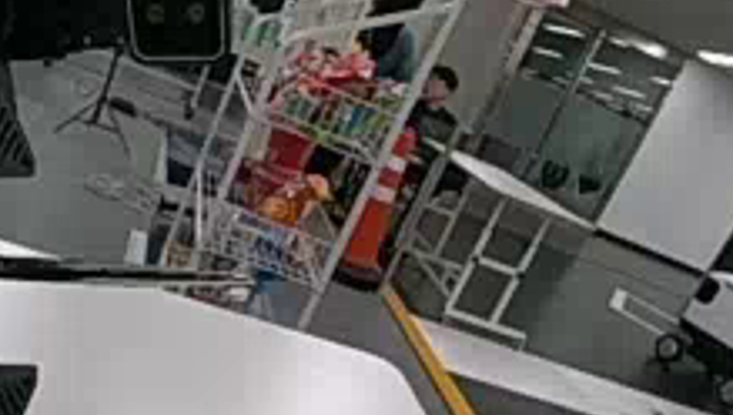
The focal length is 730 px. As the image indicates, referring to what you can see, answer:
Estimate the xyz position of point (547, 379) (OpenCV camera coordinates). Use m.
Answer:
(0.846, 0.825, 3.545)

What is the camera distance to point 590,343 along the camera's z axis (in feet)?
14.870

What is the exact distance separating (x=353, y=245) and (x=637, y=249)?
4284mm

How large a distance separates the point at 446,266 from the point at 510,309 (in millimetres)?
607

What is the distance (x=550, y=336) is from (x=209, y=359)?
3797 mm

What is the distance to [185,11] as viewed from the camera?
33.1 centimetres

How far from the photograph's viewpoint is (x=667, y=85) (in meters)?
6.759

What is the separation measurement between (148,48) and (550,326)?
174.25 inches

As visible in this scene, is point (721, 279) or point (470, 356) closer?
point (470, 356)

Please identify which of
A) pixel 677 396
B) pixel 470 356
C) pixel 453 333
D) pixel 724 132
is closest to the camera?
pixel 470 356

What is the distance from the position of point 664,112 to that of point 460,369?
14.754ft

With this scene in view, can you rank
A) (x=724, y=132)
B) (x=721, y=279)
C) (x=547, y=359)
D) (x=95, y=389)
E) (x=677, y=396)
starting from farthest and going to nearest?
(x=724, y=132)
(x=721, y=279)
(x=677, y=396)
(x=547, y=359)
(x=95, y=389)

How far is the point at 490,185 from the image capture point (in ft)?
11.844

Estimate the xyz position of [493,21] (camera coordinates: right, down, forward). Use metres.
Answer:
(0.945, -1.415, 5.881)

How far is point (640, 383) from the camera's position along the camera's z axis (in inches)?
164.04

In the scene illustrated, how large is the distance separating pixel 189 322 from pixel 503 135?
5959mm

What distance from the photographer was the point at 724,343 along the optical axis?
4472mm

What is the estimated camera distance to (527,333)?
13.620 feet

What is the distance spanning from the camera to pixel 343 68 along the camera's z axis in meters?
1.403

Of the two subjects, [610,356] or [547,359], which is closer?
[547,359]

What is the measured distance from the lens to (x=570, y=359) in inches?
157.22

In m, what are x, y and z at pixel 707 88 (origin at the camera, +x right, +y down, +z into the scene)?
(2.923, -1.014, 6.839)

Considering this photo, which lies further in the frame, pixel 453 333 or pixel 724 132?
pixel 724 132
